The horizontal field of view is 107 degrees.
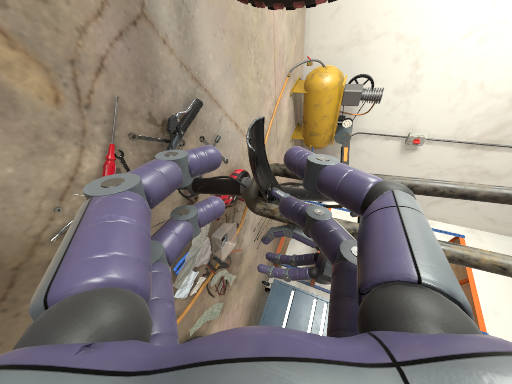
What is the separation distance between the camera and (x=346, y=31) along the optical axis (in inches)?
56.34

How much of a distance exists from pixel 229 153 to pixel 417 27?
159.9 cm

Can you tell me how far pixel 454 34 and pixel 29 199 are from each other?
7.187 feet

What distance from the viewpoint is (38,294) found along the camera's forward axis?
41mm

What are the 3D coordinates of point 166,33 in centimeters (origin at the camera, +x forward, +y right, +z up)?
(46.2, -21.9, 38.9)

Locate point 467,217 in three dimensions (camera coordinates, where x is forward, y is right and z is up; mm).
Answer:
(2268, 2543, -307)

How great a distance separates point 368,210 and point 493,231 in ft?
11.849

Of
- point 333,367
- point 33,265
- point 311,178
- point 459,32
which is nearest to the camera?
point 333,367

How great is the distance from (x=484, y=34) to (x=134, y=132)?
2079mm

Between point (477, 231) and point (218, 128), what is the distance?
3386 millimetres

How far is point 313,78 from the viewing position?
1.404 meters

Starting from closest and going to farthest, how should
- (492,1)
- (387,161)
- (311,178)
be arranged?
(311,178) → (492,1) → (387,161)

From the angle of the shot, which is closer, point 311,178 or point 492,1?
point 311,178

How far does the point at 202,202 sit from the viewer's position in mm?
151

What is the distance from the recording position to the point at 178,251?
0.391 ft

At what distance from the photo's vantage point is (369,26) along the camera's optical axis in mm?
1365

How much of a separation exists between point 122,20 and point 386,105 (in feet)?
6.589

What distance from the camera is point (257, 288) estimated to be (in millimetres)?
1890

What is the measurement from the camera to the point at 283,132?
1.571 meters

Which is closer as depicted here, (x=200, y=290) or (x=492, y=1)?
(x=200, y=290)

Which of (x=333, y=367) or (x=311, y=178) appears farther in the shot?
(x=311, y=178)

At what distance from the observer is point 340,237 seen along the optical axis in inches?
4.66

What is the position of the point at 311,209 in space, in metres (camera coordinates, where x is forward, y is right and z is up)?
(0.145, 0.043, -0.013)
